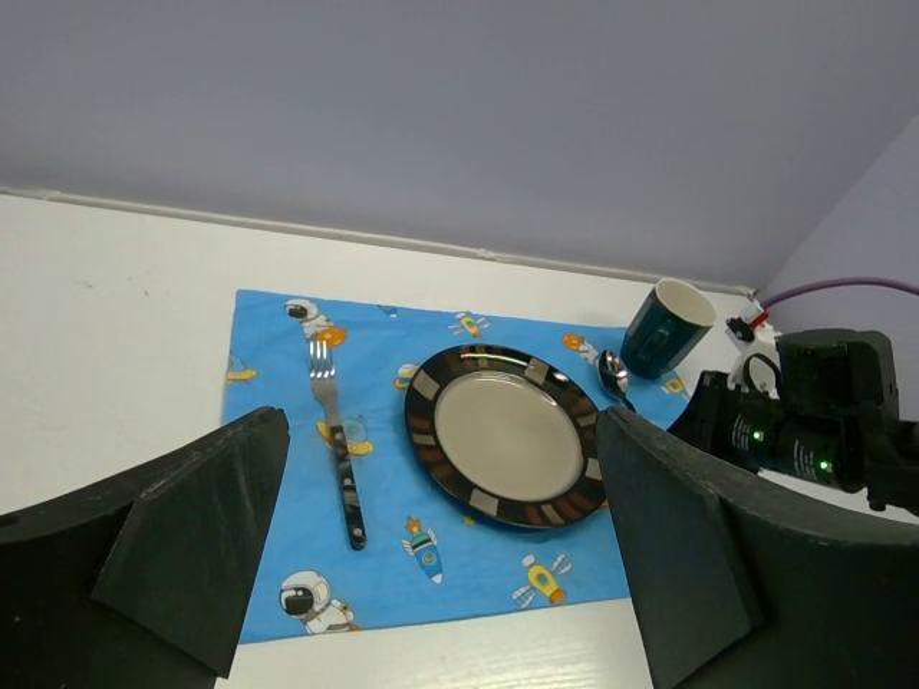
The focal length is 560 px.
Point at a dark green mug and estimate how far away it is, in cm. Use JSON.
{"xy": [675, 316], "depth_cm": 64.1}
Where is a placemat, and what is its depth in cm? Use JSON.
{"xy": [435, 563], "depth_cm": 45.6}
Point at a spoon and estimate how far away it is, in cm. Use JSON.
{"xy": [613, 373], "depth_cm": 68.2}
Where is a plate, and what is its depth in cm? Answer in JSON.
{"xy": [503, 427], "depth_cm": 57.6}
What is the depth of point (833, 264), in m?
0.905
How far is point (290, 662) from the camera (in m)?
0.375
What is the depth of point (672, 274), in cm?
95.1
